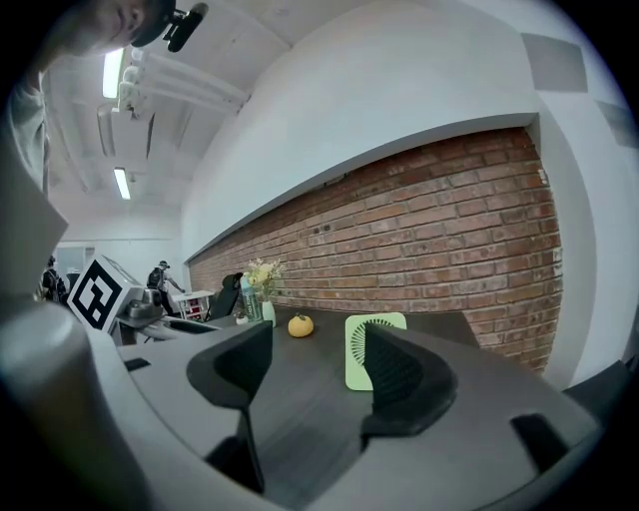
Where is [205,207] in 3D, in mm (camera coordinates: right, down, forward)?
(-1506, -601, 1701)

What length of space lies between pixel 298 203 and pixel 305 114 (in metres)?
0.521

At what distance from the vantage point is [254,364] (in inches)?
2.68

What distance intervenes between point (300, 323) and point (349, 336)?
288mm

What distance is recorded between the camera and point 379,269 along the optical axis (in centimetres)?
62.5

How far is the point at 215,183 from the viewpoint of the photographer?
1458 millimetres

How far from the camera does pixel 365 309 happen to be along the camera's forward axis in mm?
666

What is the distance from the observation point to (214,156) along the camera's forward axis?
1.550 meters

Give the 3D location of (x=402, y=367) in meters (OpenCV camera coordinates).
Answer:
(0.039, 0.054, 0.054)

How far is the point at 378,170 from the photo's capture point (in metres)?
0.600

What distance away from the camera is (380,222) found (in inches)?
24.21

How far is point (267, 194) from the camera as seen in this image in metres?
0.859

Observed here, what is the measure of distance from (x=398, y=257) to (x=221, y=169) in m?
1.840

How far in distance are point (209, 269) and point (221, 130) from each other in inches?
81.62

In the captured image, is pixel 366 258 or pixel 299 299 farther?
pixel 299 299

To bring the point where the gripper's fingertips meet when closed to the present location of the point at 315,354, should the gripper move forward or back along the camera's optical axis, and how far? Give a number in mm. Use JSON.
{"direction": "forward", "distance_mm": 300}

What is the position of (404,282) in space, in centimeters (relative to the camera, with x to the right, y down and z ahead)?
(36.0, 12.9, 56.3)

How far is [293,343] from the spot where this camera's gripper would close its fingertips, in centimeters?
47.7

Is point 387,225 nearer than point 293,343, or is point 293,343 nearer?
point 293,343

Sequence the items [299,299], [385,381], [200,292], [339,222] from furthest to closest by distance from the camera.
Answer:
1. [200,292]
2. [299,299]
3. [339,222]
4. [385,381]

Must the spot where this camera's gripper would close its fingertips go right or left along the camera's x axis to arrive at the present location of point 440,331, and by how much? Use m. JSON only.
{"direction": "right", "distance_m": 0.393}

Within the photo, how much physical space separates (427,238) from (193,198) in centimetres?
344.2

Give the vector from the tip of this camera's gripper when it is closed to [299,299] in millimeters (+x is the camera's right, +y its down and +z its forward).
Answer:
(-110, 251, 812)

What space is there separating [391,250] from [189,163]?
3540 millimetres

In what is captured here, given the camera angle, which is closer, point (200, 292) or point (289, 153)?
point (289, 153)

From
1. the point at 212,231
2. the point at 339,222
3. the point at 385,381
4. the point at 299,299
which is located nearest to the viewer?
the point at 385,381

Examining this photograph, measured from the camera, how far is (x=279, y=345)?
1.570ft
